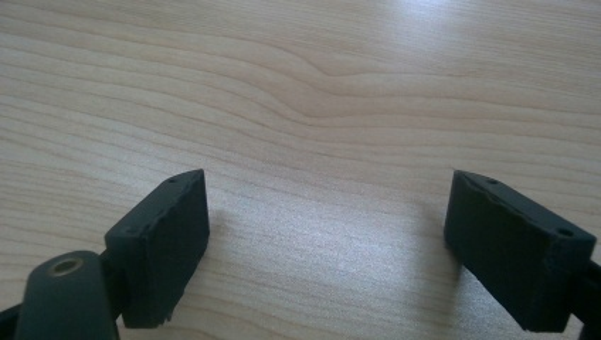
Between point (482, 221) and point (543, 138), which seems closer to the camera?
point (482, 221)

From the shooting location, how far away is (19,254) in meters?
0.100

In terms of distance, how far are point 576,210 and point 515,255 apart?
6.6cm

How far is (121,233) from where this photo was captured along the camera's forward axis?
6.0 cm

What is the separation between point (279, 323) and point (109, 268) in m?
0.052

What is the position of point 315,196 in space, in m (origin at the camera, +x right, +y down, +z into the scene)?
(0.006, 0.010, 0.111)

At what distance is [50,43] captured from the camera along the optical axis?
0.148 meters

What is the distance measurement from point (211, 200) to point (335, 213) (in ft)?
0.144

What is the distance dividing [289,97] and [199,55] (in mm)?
50

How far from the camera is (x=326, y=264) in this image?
0.100 meters

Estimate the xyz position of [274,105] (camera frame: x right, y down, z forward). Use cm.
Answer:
(-1.1, -2.7, 13.0)

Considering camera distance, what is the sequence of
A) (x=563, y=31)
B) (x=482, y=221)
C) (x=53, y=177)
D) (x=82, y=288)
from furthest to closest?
(x=563, y=31) > (x=53, y=177) > (x=482, y=221) > (x=82, y=288)

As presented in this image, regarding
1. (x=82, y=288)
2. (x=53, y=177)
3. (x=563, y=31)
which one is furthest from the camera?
(x=563, y=31)

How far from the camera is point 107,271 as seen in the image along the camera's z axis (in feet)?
0.195

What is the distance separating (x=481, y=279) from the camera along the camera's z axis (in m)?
0.077

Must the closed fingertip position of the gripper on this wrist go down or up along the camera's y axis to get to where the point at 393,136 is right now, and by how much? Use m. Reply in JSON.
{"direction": "up", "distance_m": 0.020}

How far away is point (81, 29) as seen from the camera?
153 millimetres

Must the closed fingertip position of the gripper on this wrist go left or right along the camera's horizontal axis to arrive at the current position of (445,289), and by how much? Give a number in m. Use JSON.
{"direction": "right", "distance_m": 0.037}

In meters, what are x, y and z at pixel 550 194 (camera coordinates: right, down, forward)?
(0.091, 0.009, 0.111)

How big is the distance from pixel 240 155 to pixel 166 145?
3.0cm

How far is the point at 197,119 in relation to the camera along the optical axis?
0.126 m

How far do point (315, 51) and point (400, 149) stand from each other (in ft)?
0.206

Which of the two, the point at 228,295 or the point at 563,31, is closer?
the point at 228,295

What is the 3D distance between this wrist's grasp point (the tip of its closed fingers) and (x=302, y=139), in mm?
22

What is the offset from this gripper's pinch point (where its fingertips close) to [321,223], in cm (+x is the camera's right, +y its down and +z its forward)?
(-0.2, 1.2, -0.6)

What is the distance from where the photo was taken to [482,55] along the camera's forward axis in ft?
0.472
